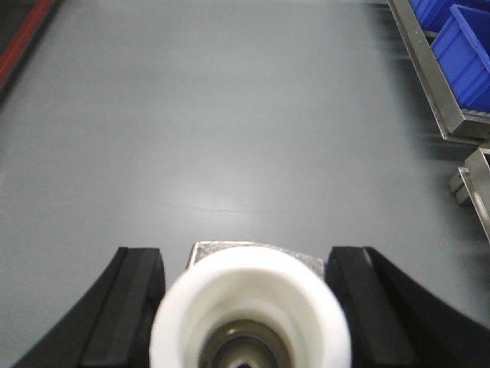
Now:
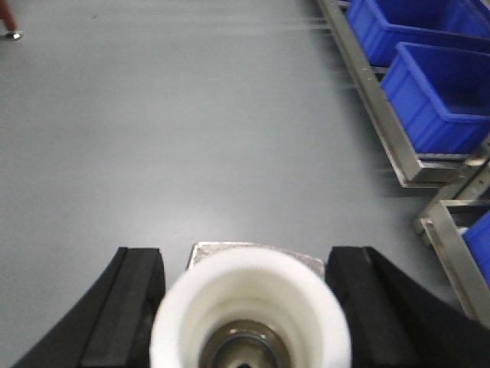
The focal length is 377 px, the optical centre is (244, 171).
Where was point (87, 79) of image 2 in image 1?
[153, 33]
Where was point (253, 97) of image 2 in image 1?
[304, 59]
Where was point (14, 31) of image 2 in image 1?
out of view
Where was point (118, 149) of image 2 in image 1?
[178, 95]
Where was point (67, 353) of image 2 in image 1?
on the gripper
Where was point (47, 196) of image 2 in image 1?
[116, 128]
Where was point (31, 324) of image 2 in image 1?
[101, 228]
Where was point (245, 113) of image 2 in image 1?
[295, 72]
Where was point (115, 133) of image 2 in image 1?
[176, 81]
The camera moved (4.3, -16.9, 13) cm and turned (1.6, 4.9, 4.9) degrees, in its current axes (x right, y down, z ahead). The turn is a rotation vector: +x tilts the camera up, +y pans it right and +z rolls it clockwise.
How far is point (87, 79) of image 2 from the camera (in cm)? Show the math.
Same point in image 1: (153, 33)
Lens distortion: small
With the camera's turn undone = (153, 33) rotated by (-1.6, -4.9, -4.9) degrees = (108, 51)
Disparity in y = 51 − 79 = -28 px
Pixels from centre = 51 − 171 = -120 px
Depth = (focal length × move down − pixels from centre × move ahead) ÷ disparity = (377 × (-16.9) − (-120) × 13) ÷ (-28) = (-6371.3 − (-1560)) ÷ (-28) = -4811.3 ÷ (-28) = 171.8 cm
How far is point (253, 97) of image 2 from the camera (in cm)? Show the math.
Same point in image 1: (304, 59)
Lens distortion: small
With the camera's turn undone = (304, 59) rotated by (-1.6, -4.9, -4.9) degrees = (262, 68)
Disparity in y = 68 − 97 = -29 px
Pixels from centre = 68 − 171 = -103 px
Depth = (focal length × move down − pixels from centre × move ahead) ÷ disparity = (377 × (-16.9) − (-103) × 13) ÷ (-29) = (-6371.3 − (-1339)) ÷ (-29) = -5032.3 ÷ (-29) = 173.5 cm
